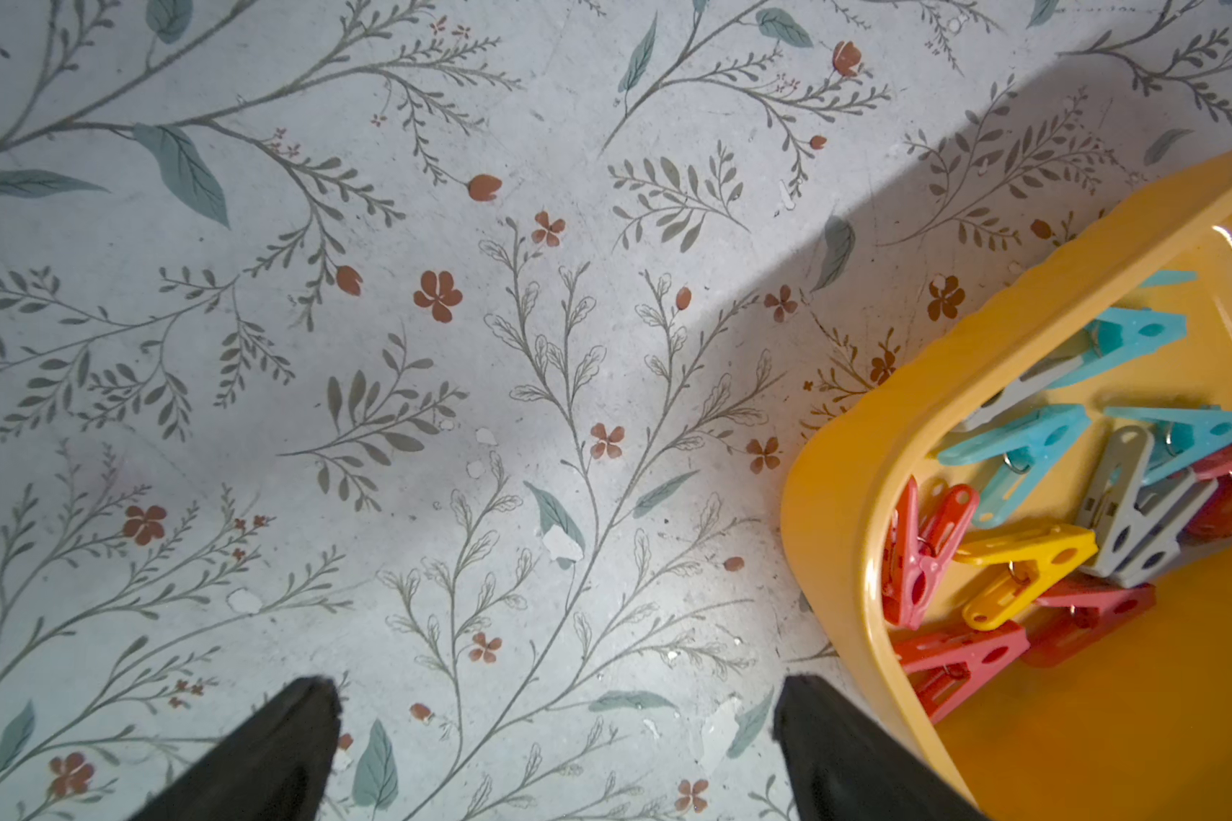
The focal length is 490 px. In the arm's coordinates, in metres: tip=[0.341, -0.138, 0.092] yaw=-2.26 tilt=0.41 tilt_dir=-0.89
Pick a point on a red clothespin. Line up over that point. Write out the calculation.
Red clothespin: pixel (967, 656)
Where the gripper would land: (559, 553)
Gap right in the picture ≈ 0.154 m
Gap up in the picture ≈ -0.038 m
Picture right, in the arm's axes = (cos(yaw), sin(yaw)) = (cos(-2.26), sin(-2.26)) = (-0.636, -0.772)
Picture up, in the arm's axes = (-sin(yaw), cos(yaw)) = (0.772, -0.636)
Move = gap right × picture right + gap up × picture up = 0.154 × (-0.636, -0.772) + (-0.038) × (0.772, -0.636) = (-0.127, -0.095) m
Goal = tip + move = (0.341, -0.138) + (-0.127, -0.095) = (0.214, -0.233) m
Length of the move = √((-0.127)² + (-0.095)²) = 0.159 m
Lined up already (within 0.02 m)? 0.159 ≥ 0.02, so no
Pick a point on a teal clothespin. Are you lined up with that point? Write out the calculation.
Teal clothespin: pixel (1039, 437)
Where the gripper would land: (559, 553)
Gap right in the picture ≈ 0.181 m
Gap up in the picture ≈ 0.040 m
Picture right, in the arm's axes = (cos(yaw), sin(yaw)) = (cos(-2.26), sin(-2.26)) = (-0.636, -0.772)
Picture up, in the arm's axes = (-sin(yaw), cos(yaw)) = (0.772, -0.636)
Move = gap right × picture right + gap up × picture up = 0.181 × (-0.636, -0.772) + 0.040 × (0.772, -0.636) = (-0.084, -0.165) m
Goal = tip + move = (0.341, -0.138) + (-0.084, -0.165) = (0.257, -0.303) m
Length of the move = √((-0.084)² + (-0.165)²) = 0.185 m
Lined up (within 0.02 m)? 0.185 ≥ 0.02, so no
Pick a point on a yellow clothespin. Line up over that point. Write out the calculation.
Yellow clothespin: pixel (1039, 553)
Where the gripper would land: (559, 553)
Gap right in the picture ≈ 0.180 m
Gap up in the picture ≈ -0.001 m
Picture right, in the arm's axes = (cos(yaw), sin(yaw)) = (cos(-2.26), sin(-2.26)) = (-0.636, -0.772)
Picture up, in the arm's axes = (-sin(yaw), cos(yaw)) = (0.772, -0.636)
Move = gap right × picture right + gap up × picture up = 0.180 × (-0.636, -0.772) + (-0.001) × (0.772, -0.636) = (-0.115, -0.138) m
Goal = tip + move = (0.341, -0.138) + (-0.115, -0.138) = (0.226, -0.276) m
Length of the move = √((-0.115)² + (-0.138)²) = 0.180 m
Lined up already (within 0.02 m)? 0.180 ≥ 0.02, so no
